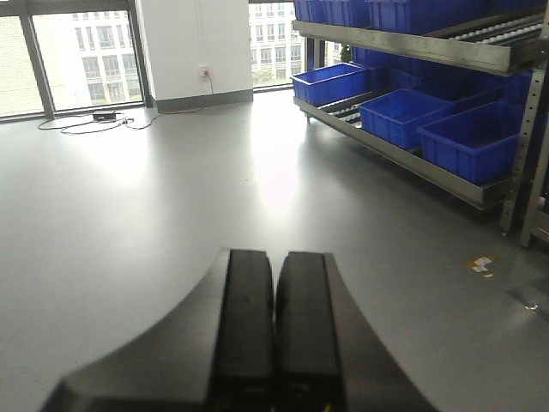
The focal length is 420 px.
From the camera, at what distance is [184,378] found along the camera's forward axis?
7.1 cm

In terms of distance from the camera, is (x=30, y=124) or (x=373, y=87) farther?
(x=30, y=124)

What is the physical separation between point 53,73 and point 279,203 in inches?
115.10

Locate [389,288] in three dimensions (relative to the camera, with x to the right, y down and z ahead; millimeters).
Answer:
(429, 350, 1469)

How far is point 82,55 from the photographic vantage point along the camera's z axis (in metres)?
3.937

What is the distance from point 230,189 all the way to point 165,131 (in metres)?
1.258

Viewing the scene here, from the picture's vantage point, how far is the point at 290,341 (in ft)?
0.288

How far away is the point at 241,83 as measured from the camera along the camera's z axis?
399.7 centimetres

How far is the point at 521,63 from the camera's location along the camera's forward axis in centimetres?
143.4

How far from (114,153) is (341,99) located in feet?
5.391

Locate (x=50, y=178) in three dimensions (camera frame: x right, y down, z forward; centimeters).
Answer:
(-133.8, -5.7, 266.1)

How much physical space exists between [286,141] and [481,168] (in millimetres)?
1508

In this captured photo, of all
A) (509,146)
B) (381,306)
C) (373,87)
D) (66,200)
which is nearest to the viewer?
(381,306)

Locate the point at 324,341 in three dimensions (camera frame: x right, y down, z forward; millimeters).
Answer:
(12, 31, 87)

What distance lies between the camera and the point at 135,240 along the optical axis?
1903 millimetres

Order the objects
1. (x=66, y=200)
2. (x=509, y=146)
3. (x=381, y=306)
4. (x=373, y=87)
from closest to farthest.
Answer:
(x=381, y=306) < (x=509, y=146) < (x=66, y=200) < (x=373, y=87)

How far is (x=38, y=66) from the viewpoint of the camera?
150.99 inches

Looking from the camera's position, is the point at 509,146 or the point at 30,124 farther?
the point at 30,124

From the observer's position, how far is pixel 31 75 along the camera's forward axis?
3876mm

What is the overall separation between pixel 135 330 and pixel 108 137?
2.239 m

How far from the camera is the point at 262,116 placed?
11.786 ft

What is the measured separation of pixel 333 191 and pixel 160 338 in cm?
216.5

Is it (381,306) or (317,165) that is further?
(317,165)
